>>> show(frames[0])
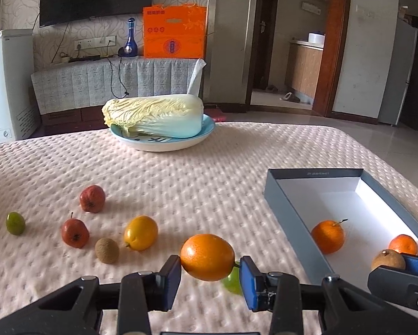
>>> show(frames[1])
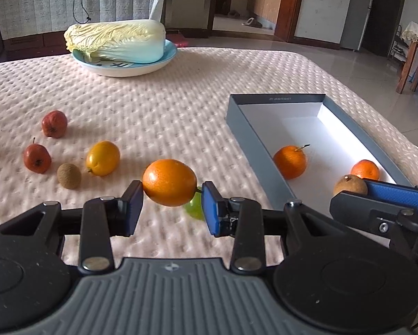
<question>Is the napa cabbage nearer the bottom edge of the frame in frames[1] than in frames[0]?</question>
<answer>no</answer>
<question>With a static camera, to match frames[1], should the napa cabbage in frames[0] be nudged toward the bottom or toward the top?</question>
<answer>toward the top</answer>
